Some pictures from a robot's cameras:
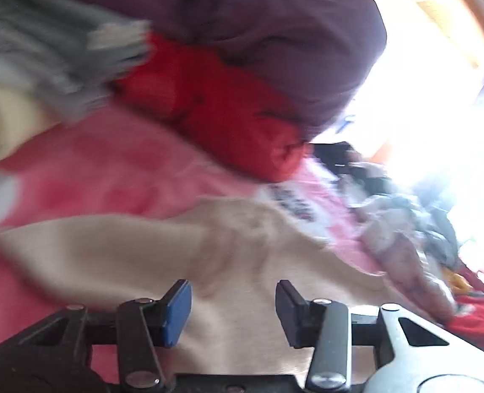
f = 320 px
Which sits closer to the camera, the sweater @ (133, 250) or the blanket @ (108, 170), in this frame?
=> sweater
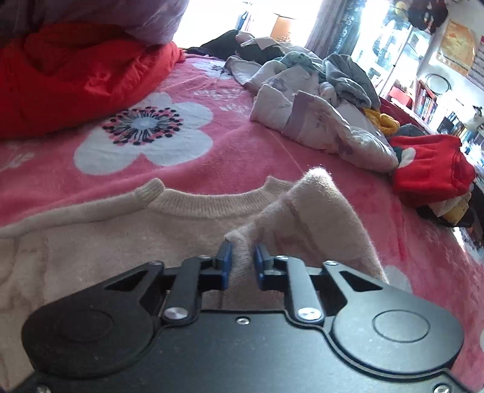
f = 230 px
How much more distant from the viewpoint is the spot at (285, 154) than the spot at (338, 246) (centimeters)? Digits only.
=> 16.2
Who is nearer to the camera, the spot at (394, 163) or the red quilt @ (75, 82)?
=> red quilt @ (75, 82)
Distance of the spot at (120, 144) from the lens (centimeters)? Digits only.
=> 23.6
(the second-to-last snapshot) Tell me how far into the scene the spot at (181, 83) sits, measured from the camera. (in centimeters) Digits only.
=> 44.8
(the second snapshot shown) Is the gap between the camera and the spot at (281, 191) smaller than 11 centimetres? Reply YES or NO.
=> NO
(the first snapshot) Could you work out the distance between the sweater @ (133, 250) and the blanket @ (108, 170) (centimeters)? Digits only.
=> 11.3
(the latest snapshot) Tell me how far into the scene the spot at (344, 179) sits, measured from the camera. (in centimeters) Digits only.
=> 32.6
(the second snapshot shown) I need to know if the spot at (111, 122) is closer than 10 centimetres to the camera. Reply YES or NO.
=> NO
